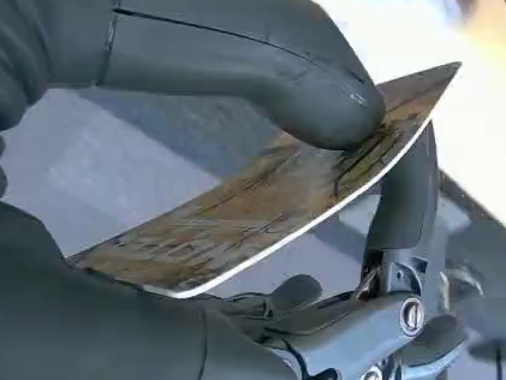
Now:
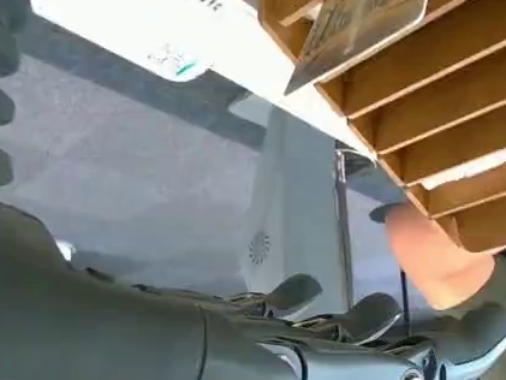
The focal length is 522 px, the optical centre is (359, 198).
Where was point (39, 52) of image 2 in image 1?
[174, 145]
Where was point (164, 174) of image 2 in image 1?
[263, 278]
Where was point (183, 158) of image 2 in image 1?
[285, 262]
